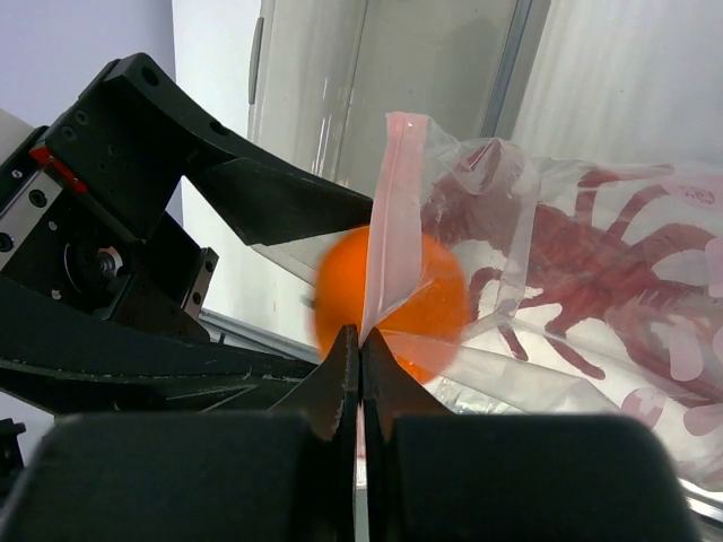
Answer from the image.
lens-to-point at (433, 52) distance: 44.3 cm.
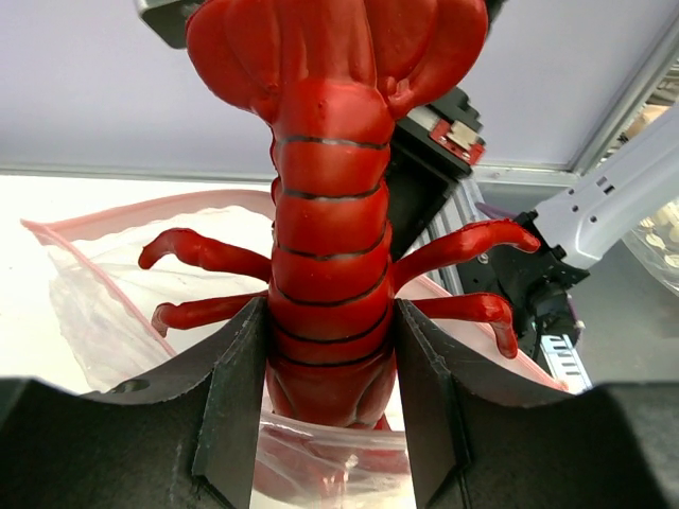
lens-to-point at (551, 356) distance: 48.2 cm.
